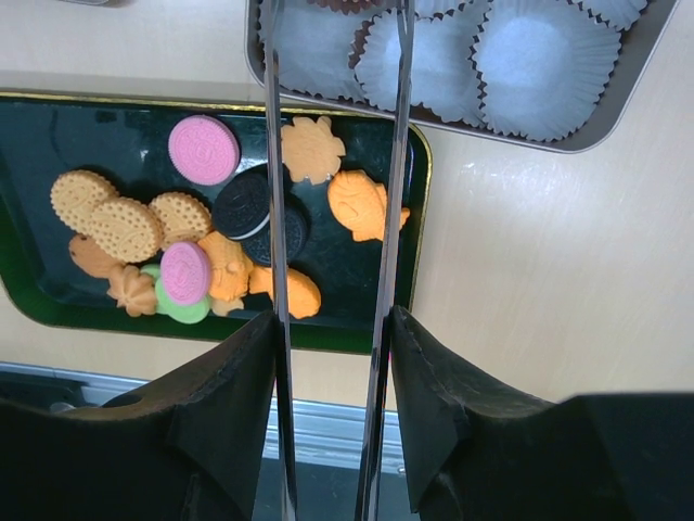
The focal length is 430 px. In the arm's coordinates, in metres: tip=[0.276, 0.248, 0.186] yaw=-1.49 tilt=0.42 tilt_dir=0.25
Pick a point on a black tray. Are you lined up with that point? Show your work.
Black tray: at (51, 135)
Where the gripper would land: (356, 197)
Gap right in the picture ≈ -0.207 m
Gap up in the picture ≈ 0.037 m
Picture right, in the arm's axes = (cos(yaw), sin(yaw)) = (cos(-1.49), sin(-1.49)) = (0.081, -0.997)
Picture up, in the arm's axes = (-sin(yaw), cos(yaw)) = (0.997, 0.081)
Move = gap right × picture right + gap up × picture up = -0.207 × (0.081, -0.997) + 0.037 × (0.997, 0.081) = (0.020, 0.209) m
Goal = tip + move = (0.276, 0.248) + (0.020, 0.209) = (0.296, 0.457) m
Length of the move = √(0.020² + 0.209²) = 0.210 m
Lined up (within 0.02 m)? 0.210 ≥ 0.02, so no
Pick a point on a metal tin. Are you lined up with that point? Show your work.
Metal tin: at (640, 42)
Where the gripper would land: (356, 197)
Gap right in the picture ≈ 0.136 m
Gap up in the picture ≈ 0.086 m
Picture right, in the arm's axes = (cos(yaw), sin(yaw)) = (cos(-1.49), sin(-1.49)) = (0.081, -0.997)
Picture up, in the arm's axes = (-sin(yaw), cos(yaw)) = (0.997, 0.081)
Move = gap right × picture right + gap up × picture up = 0.136 × (0.081, -0.997) + 0.086 × (0.997, 0.081) = (0.097, -0.129) m
Goal = tip + move = (0.276, 0.248) + (0.097, -0.129) = (0.373, 0.119) m
Length of the move = √(0.097² + (-0.129)²) = 0.161 m
Lined up (within 0.02 m)? 0.161 ≥ 0.02, so no
